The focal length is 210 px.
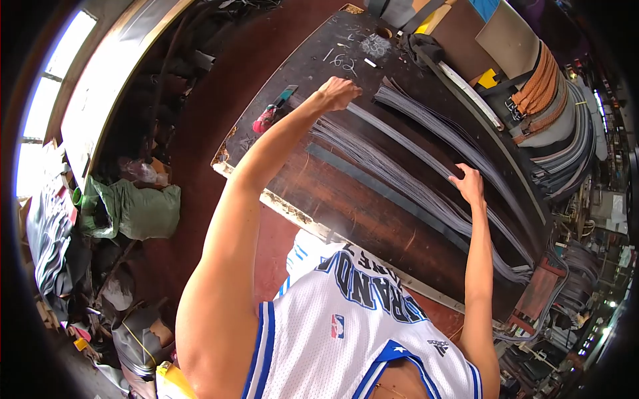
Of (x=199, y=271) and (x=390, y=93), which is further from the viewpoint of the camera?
(x=390, y=93)

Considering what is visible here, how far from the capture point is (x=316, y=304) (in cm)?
21.3

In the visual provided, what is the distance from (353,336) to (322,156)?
453 millimetres

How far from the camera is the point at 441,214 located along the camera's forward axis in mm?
571

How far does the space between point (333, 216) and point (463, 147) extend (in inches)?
18.74

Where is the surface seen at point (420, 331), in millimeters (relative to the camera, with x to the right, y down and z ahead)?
(131, 193, 234)

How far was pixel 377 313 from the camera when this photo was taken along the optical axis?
0.25 metres

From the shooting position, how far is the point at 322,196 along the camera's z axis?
560 millimetres

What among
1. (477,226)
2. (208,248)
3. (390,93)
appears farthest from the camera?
(390,93)

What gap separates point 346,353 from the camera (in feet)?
0.54

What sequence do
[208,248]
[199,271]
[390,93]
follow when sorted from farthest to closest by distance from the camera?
[390,93], [208,248], [199,271]

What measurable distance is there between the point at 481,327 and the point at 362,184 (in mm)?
464

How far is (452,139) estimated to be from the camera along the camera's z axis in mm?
547

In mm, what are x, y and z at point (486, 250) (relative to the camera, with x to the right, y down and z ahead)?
(363, 118, 366)

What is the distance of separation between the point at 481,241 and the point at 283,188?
0.53 meters

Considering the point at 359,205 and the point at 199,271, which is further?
the point at 359,205

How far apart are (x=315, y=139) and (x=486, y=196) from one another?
63.0cm

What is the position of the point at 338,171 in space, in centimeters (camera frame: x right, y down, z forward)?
(2.1, -7.8, 55.7)

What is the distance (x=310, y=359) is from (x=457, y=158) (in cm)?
70.5

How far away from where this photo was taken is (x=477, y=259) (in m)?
0.37

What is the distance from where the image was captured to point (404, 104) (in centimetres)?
52.8

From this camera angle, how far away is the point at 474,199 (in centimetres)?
44.3
